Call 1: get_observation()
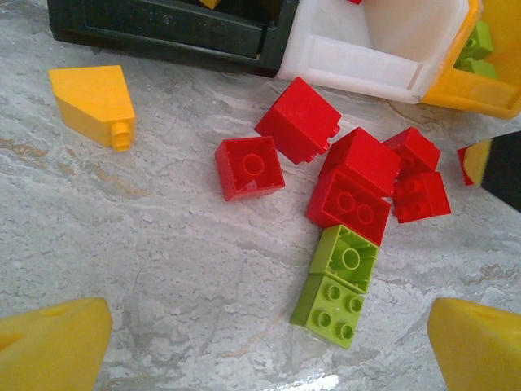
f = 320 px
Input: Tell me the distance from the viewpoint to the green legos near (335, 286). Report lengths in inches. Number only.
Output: 7.2
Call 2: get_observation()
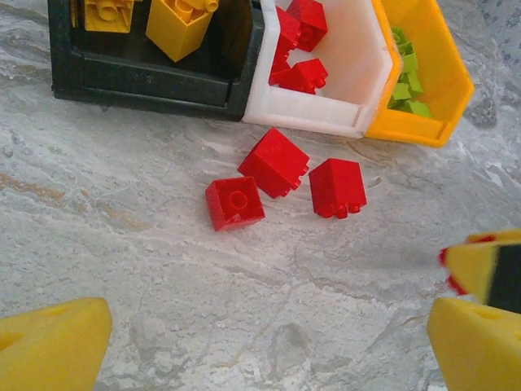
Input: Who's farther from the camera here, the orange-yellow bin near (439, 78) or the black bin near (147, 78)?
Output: orange-yellow bin
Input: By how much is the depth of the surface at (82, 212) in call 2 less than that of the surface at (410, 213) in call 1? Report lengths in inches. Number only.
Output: 1.5
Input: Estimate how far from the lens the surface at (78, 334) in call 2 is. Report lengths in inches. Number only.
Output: 3.1
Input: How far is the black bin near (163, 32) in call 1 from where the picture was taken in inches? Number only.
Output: 6.6
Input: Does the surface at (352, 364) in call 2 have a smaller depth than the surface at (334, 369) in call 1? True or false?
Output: False
